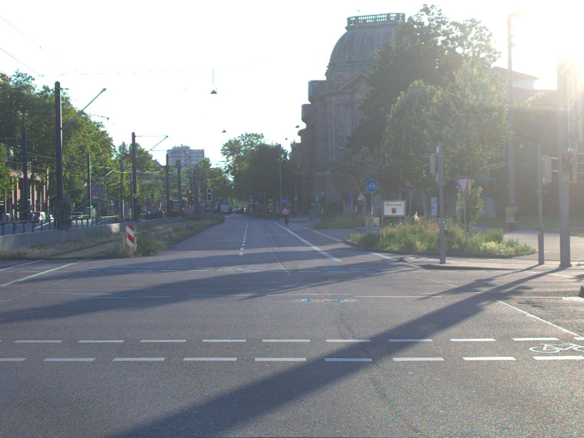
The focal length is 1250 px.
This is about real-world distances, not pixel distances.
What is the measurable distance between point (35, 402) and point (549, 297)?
1289 cm

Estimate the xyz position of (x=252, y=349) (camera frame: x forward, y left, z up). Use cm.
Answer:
(1378, 44, -142)

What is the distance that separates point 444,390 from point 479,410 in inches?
40.9

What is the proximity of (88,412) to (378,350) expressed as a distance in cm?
490

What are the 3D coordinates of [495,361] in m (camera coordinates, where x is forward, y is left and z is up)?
(12.43, -2.02, -1.41)

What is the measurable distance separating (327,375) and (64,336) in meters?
4.74

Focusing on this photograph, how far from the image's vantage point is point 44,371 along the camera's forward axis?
11.8 meters

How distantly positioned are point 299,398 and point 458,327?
20.6 feet

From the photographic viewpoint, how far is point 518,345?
553 inches

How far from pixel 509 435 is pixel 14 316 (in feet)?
35.5

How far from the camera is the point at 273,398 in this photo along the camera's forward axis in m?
10.2

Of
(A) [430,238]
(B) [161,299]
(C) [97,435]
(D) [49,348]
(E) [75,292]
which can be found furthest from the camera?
(A) [430,238]

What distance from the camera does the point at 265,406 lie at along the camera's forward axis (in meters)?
9.74

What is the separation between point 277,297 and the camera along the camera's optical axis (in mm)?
21443

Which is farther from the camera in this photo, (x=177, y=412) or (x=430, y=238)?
(x=430, y=238)

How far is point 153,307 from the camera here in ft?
63.2

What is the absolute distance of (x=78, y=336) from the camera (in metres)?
15.0

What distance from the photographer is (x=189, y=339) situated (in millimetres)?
14660

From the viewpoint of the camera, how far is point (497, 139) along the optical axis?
165ft

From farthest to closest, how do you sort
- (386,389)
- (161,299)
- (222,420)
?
(161,299) → (386,389) → (222,420)

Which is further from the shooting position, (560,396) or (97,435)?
(560,396)

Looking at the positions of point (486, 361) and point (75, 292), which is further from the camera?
point (75, 292)

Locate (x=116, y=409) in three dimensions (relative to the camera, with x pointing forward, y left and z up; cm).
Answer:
(959, 135, -145)
